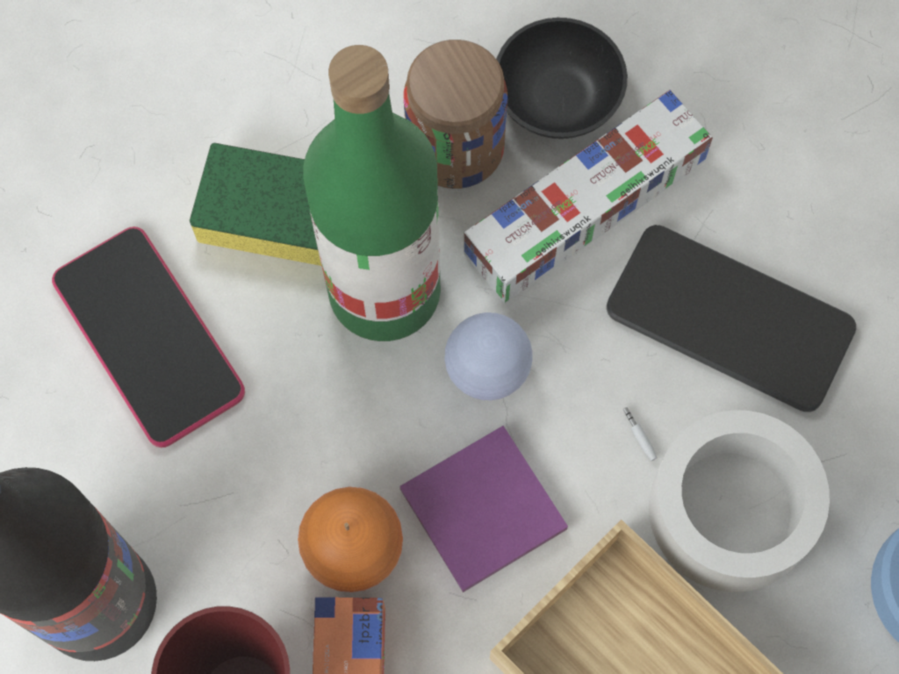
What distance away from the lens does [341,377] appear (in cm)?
107.1

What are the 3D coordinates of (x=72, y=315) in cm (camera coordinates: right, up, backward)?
(-25.1, 1.4, -107.9)

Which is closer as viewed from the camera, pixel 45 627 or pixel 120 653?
pixel 45 627

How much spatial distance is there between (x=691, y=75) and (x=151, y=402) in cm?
43.9

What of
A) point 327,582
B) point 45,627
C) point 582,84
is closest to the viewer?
point 45,627

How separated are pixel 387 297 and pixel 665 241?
209 millimetres

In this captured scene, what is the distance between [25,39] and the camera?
1.156m

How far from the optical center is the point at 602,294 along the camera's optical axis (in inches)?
42.88

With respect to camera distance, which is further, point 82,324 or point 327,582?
point 82,324

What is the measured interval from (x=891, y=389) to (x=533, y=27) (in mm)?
346

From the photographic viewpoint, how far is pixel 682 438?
1006 mm

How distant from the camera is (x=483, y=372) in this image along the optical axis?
1.019 meters

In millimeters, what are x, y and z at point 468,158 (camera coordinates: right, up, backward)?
(12, 118, -1066)

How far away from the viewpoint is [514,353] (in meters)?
1.021

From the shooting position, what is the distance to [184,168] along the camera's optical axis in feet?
3.681

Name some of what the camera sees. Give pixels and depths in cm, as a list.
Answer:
- phone [148,336]: 107.2 cm
- bottle [374,204]: 88.9 cm

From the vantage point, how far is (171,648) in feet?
3.030

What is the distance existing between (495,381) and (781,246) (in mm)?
230
